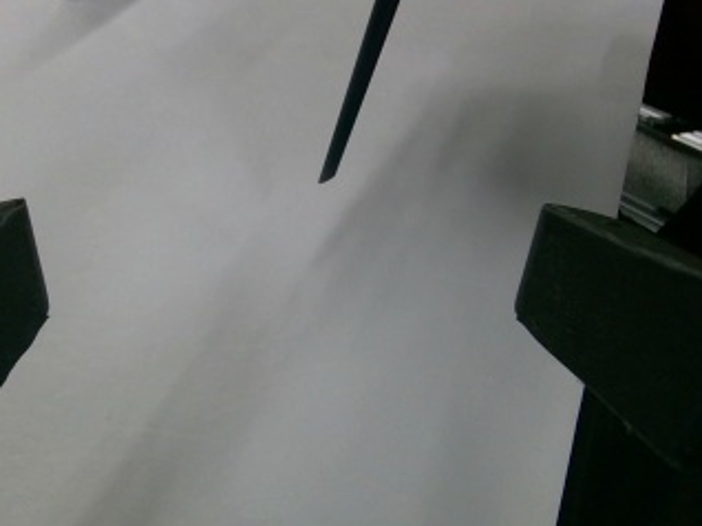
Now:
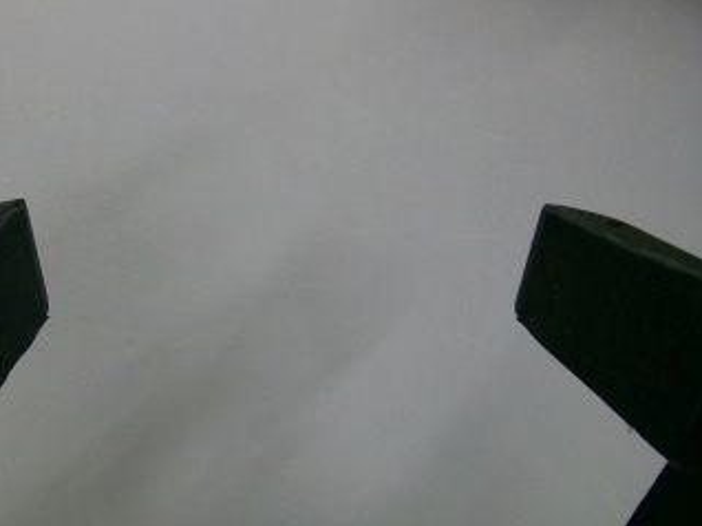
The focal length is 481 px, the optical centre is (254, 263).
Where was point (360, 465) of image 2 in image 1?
out of view
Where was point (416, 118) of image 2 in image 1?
[140, 351]
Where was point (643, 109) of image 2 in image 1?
[404, 245]
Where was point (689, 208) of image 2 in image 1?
[470, 370]
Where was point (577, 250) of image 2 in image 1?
on the gripper
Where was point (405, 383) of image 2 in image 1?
out of view
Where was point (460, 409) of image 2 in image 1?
out of view
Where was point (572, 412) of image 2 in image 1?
out of view
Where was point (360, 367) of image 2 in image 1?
out of view
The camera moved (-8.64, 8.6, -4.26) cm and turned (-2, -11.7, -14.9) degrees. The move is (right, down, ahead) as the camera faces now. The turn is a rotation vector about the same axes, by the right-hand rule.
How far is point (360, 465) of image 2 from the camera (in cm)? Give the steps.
Same point in image 1: out of view, so can't triangulate
Depth by eye ≈ 15.0 cm
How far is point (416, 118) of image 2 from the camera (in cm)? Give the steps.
Same point in image 1: (140, 351)
Lens distortion: small
Without the rotation = (140, 351) rotated by (2, 11.7, 14.9) degrees = (224, 313)
Parallax in y = 313 − 118 = 195 px
Pixels from centre = 313 − 263 = 50 px
Depth = (focal length × move down − pixels from centre × move ahead) ÷ parallax = (481 × 8.6 − 50 × (-4.26)) ÷ 195 = (4136.6 − (-213)) ÷ 195 = 4349.6 ÷ 195 = 22.3 cm
